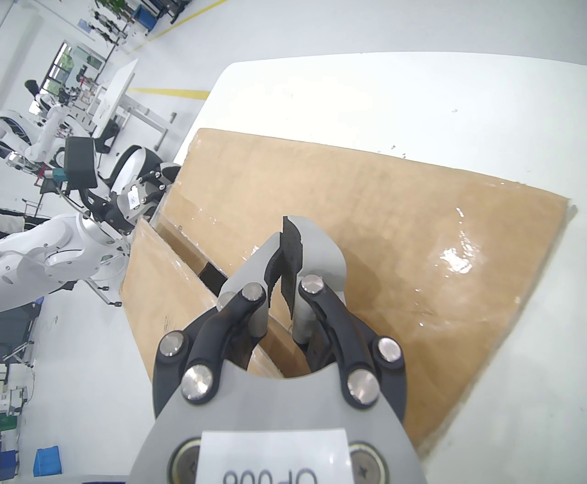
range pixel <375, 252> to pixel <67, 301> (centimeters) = 404
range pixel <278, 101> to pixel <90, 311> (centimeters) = 293
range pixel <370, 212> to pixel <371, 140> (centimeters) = 23
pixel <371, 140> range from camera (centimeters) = 31
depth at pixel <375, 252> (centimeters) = 12
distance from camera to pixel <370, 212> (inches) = 5
